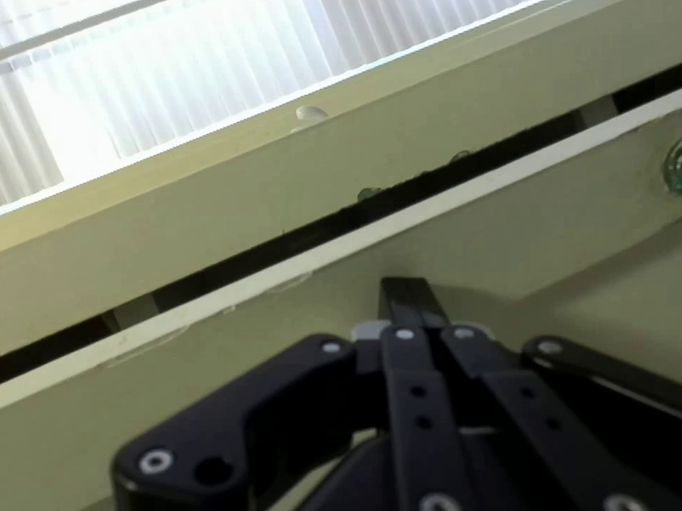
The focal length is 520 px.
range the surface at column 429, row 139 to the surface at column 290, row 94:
13.5 in.
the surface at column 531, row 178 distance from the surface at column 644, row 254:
2.1 in.
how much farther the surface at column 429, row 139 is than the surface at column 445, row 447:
7.1 in.
